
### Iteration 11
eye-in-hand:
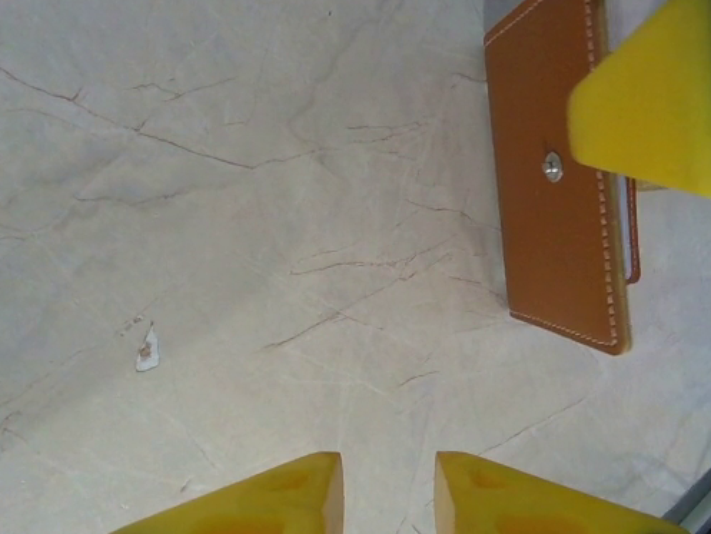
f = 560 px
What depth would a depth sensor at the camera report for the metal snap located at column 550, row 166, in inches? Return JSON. {"answer_in": 6.9}
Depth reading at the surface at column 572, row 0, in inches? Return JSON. {"answer_in": 6.1}

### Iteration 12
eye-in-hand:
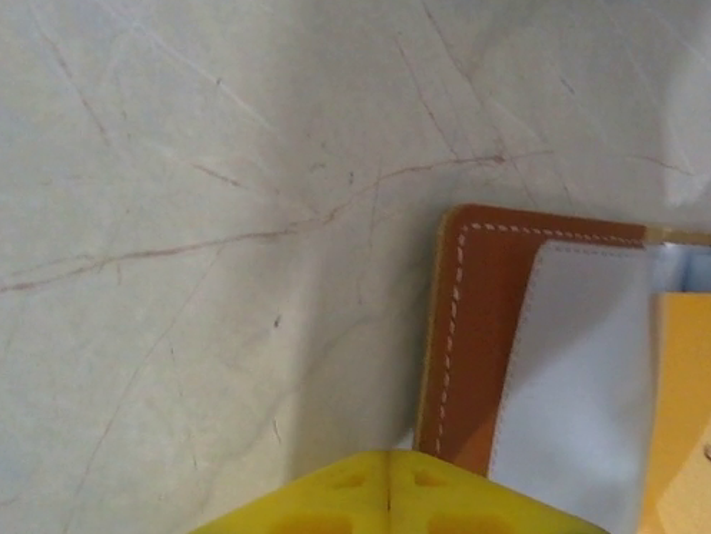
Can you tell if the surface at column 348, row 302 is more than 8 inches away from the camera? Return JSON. {"answer": false}
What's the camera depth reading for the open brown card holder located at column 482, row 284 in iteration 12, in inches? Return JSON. {"answer_in": 3.8}
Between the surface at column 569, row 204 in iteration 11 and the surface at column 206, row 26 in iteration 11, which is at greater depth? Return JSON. {"answer": "surface at column 569, row 204 in iteration 11"}

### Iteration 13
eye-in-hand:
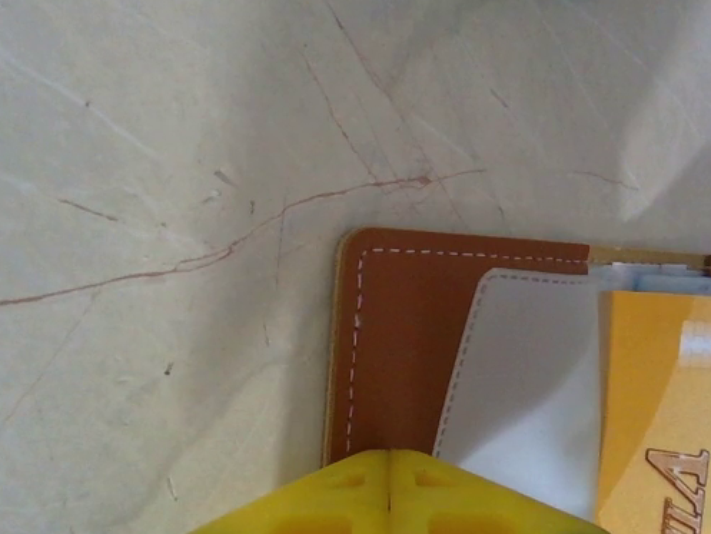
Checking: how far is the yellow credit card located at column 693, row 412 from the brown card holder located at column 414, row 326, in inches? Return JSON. {"answer_in": 2.9}
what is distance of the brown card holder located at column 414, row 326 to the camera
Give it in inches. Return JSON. {"answer_in": 3.7}
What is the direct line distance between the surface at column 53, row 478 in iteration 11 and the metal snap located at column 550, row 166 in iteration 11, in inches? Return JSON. {"answer_in": 6.3}

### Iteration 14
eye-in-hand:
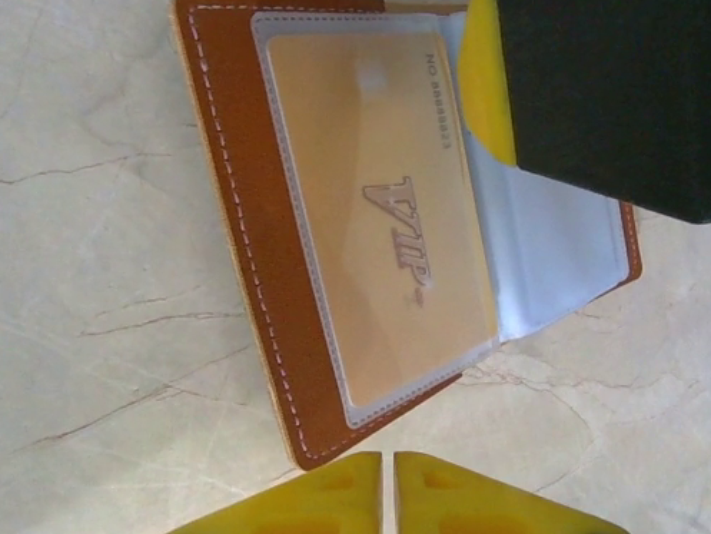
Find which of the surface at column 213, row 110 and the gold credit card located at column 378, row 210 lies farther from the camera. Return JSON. {"answer": "gold credit card located at column 378, row 210"}
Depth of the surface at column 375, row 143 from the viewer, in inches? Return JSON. {"answer_in": 5.3}
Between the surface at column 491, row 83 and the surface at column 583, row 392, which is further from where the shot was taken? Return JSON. {"answer": "surface at column 583, row 392"}
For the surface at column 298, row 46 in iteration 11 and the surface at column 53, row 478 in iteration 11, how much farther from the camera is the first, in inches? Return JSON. {"answer_in": 1.5}
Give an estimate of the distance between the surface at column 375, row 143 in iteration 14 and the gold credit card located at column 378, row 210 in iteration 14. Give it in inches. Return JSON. {"answer_in": 0.6}
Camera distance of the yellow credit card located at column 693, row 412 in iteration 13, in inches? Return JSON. {"answer_in": 4.7}
